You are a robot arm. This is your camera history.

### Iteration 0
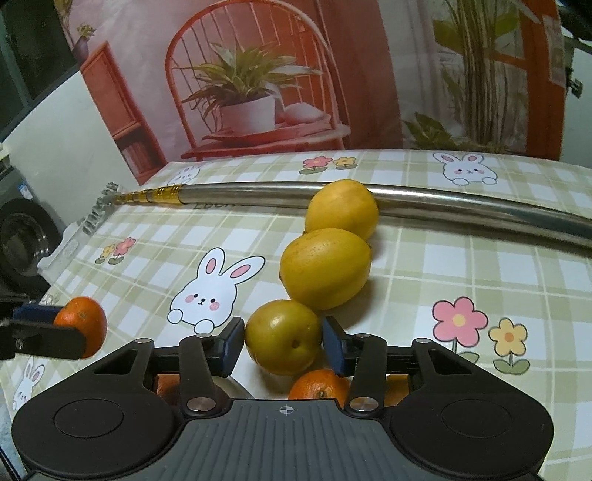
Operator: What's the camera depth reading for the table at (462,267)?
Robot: ~182 millimetres

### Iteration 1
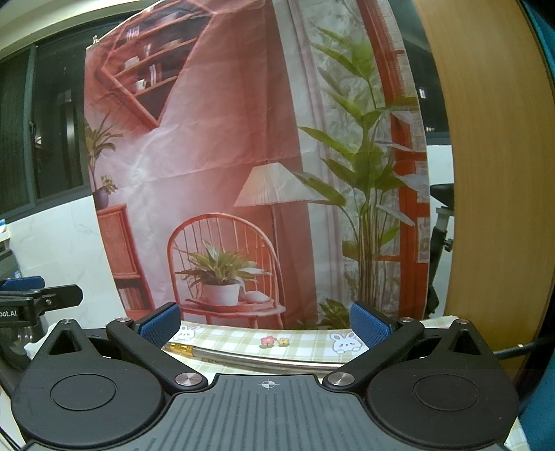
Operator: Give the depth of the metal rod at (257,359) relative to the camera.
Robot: ~544 millimetres
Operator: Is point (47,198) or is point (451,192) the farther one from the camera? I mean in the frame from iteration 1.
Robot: point (47,198)
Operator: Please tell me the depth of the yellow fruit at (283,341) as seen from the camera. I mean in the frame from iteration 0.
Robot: ~124 millimetres
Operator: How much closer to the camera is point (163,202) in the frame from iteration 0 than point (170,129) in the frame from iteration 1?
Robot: 368 millimetres
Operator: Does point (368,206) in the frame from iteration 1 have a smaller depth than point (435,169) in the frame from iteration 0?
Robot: no
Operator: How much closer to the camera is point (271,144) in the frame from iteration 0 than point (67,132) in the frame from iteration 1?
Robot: 548 millimetres
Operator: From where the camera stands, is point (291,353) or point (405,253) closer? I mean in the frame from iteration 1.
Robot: point (291,353)
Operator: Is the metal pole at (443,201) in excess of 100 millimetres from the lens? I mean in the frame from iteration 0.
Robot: yes
